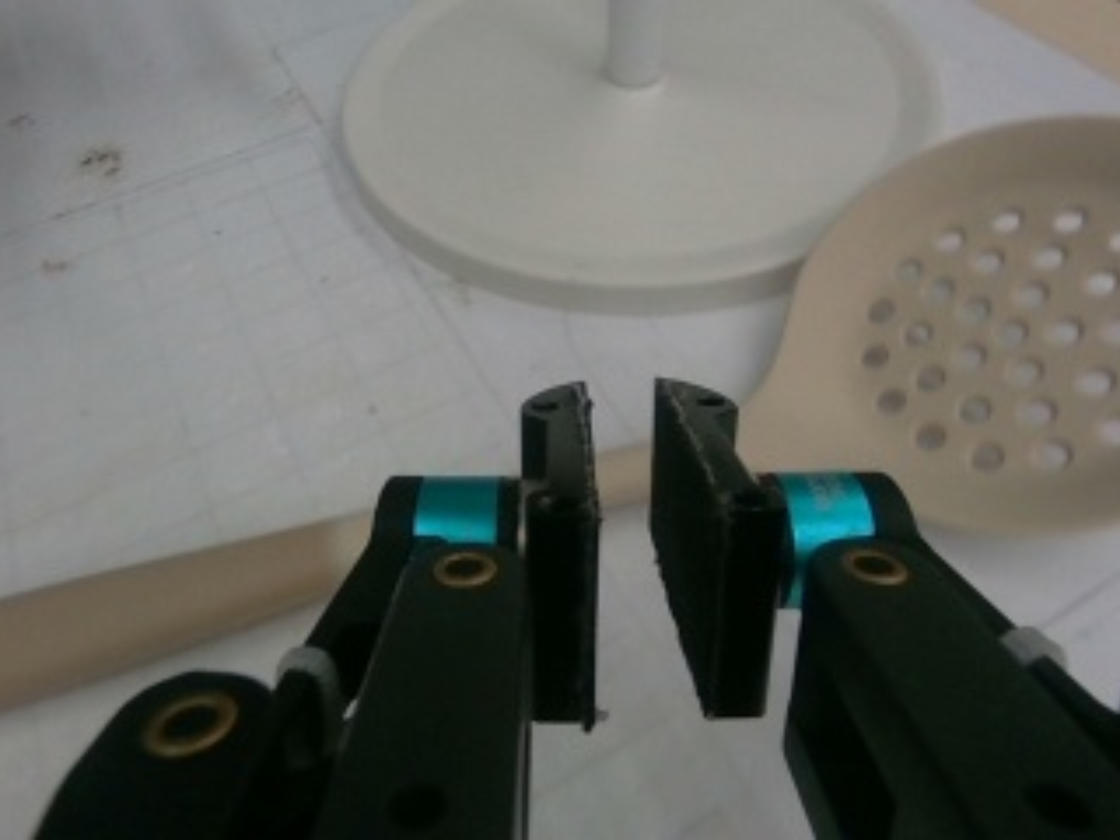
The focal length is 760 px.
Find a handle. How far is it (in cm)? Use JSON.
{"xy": [8, 652], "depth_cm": 15.7}
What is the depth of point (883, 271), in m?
0.195
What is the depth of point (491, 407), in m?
0.204
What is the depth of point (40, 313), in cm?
23.6
